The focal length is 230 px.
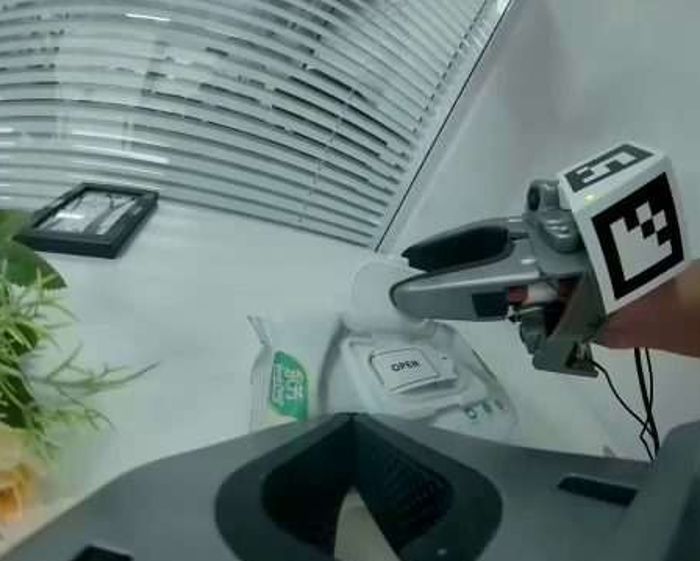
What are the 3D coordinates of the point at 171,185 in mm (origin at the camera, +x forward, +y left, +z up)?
(295, 266, 146)

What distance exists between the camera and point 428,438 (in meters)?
0.073

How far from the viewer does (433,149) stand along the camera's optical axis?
1.372 feet

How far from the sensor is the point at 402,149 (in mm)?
409

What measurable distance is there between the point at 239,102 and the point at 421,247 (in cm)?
31.6

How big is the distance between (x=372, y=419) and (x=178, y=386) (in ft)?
0.387

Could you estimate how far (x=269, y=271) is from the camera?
0.261 meters

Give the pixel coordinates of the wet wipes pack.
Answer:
[461,394]

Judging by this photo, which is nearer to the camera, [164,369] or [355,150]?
[164,369]

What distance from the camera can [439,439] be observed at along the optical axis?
7.0 cm

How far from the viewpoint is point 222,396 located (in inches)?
4.97

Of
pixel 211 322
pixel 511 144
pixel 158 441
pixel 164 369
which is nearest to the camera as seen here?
pixel 158 441

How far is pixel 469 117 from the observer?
39.2 cm

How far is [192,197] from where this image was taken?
31.8 centimetres

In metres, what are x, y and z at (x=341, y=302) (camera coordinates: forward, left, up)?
(0.267, 0.010, -0.025)

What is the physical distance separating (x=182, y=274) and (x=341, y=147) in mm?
308

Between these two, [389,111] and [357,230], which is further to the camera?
[357,230]

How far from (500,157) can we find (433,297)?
0.534 metres
